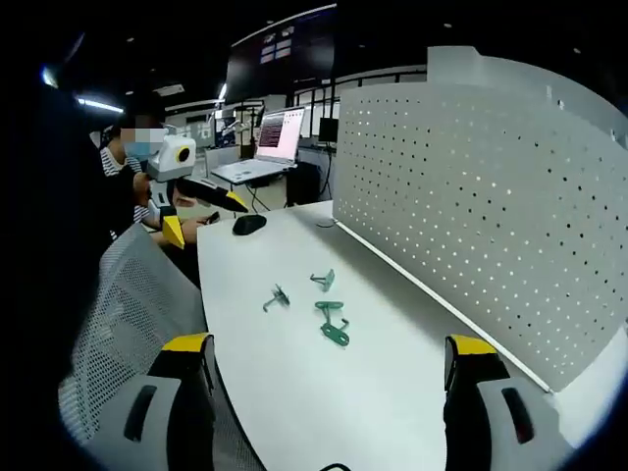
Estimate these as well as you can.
What is the depth value of the spot at (x=351, y=204)? 0.515 meters
Is the spot at (x=275, y=121) located more distant from the camera compared to the spot at (x=174, y=322)? yes
I'd like the distance from the camera to the spot at (x=233, y=183). 0.614 meters
Estimate depth: the spot at (x=323, y=165). 2.559 meters
